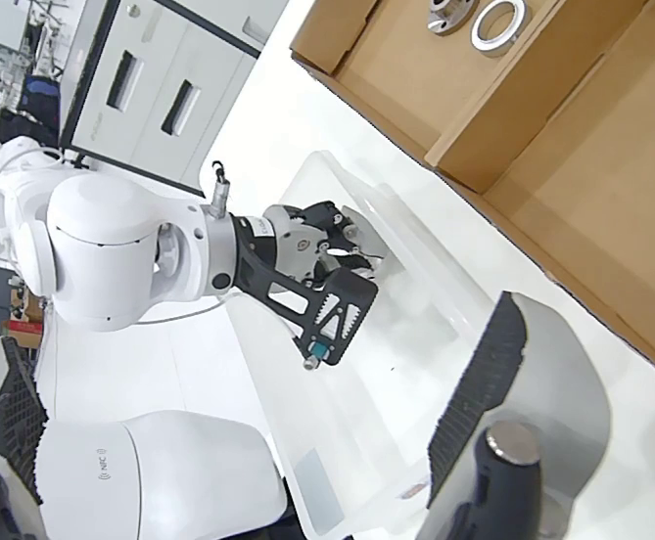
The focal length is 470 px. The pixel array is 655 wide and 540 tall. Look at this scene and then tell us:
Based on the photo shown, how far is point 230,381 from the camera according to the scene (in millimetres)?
2130

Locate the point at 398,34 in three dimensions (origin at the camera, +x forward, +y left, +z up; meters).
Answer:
(0.558, -0.073, 0.265)

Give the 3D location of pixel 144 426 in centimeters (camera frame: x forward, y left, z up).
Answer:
(52.5, 22.6, -18.7)

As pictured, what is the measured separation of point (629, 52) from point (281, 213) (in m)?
0.280

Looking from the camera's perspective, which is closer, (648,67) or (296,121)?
(648,67)

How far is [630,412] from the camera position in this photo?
303mm

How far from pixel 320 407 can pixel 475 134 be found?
0.292m

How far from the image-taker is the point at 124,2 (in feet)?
2.775

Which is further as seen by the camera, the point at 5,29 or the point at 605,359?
the point at 5,29

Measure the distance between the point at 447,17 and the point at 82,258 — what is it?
16.72 inches

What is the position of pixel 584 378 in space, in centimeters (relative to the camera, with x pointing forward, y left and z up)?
(8.5, -4.4, -1.9)

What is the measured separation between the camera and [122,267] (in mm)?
310

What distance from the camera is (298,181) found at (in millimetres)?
468

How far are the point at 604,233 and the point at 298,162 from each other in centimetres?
41.9

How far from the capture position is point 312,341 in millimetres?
341

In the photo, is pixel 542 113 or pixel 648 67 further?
pixel 542 113

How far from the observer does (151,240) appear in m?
0.319

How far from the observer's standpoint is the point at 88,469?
0.444 meters

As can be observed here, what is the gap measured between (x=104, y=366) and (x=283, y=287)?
11.584ft

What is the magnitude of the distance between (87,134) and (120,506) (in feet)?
2.602

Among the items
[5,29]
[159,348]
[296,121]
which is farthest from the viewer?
[5,29]

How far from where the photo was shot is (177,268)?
1.166ft

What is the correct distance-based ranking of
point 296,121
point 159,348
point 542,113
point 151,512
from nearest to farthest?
1. point 542,113
2. point 151,512
3. point 296,121
4. point 159,348
